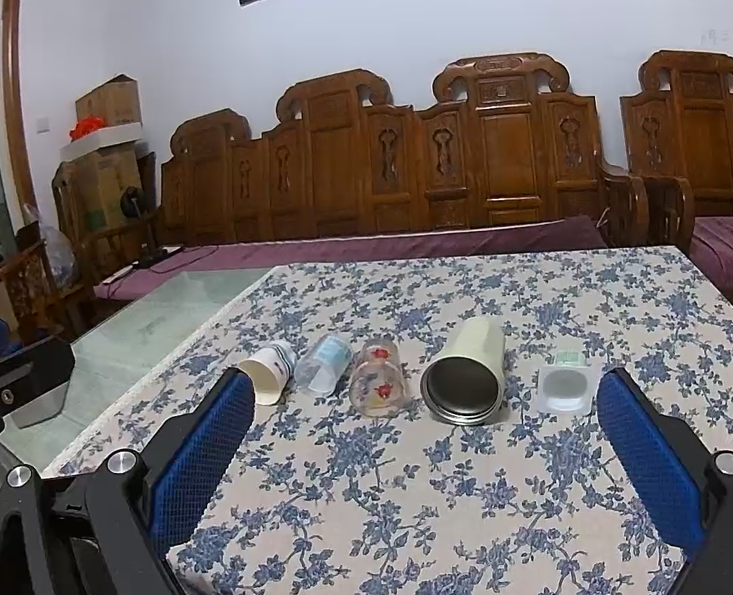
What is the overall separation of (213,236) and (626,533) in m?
2.020

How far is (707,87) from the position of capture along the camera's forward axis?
1.048 meters

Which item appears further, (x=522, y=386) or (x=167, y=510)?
(x=522, y=386)

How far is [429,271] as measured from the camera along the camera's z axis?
89.5 cm

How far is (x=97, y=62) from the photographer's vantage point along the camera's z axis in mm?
2033

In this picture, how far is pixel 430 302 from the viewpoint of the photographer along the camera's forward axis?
75.4cm

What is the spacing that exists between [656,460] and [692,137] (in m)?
1.666

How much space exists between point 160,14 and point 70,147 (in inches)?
34.21

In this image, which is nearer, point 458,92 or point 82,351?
point 82,351

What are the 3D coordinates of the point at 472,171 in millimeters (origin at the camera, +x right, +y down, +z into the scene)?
(390, -470, 1486)

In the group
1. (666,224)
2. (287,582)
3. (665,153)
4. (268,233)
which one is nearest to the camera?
(287,582)

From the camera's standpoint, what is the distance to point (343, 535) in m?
0.347

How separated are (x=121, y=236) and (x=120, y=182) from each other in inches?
11.93

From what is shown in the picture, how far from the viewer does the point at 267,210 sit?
6.015 ft

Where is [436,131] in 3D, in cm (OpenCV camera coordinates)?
(25.6, -63.2, 150.5)

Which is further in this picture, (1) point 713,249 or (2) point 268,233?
(2) point 268,233

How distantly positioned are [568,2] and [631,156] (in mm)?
649

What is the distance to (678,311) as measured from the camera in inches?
21.24

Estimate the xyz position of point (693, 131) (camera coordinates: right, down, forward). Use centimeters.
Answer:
(119.6, -59.8, 112.3)

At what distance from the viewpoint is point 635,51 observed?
114.0 cm

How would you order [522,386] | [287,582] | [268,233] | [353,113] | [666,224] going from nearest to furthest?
[287,582]
[522,386]
[666,224]
[353,113]
[268,233]

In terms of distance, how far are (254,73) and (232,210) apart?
2.142ft

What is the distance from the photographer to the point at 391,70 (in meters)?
1.513
